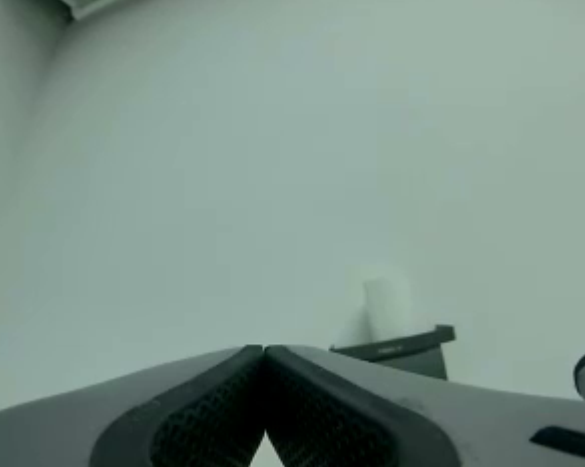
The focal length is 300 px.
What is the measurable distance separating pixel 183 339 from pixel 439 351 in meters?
0.45

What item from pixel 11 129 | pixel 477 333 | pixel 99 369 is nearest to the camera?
pixel 477 333

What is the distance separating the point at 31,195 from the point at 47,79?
1.934 ft

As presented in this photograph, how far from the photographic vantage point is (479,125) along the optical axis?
23.60 inches

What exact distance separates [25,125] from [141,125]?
1.959 ft

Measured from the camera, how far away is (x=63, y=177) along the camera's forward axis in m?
0.73

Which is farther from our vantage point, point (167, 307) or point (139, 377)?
point (167, 307)

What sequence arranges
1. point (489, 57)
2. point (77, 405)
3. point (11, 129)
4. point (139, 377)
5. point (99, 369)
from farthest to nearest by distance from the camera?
point (11, 129)
point (489, 57)
point (99, 369)
point (139, 377)
point (77, 405)

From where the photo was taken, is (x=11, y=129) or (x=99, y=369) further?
(x=11, y=129)

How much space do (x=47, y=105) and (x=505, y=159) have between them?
1.44 m

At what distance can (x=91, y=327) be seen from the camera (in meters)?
0.59

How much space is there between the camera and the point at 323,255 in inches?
22.62

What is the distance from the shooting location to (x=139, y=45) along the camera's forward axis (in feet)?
2.80

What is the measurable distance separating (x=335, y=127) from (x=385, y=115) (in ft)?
0.38

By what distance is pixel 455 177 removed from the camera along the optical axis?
0.58 metres

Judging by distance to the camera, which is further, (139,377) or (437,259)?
(437,259)

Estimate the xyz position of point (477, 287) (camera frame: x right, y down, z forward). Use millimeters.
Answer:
(335, 102, 515)

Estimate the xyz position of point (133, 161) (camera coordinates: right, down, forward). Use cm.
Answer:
(-41.5, -18.5, 70.7)

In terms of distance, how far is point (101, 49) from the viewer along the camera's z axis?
0.90 metres

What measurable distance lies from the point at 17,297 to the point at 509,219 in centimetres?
120.3

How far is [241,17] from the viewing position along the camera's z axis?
810mm

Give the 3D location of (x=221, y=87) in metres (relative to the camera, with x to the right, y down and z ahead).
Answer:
(-0.185, -0.391, 0.733)

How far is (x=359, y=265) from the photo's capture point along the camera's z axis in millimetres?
560
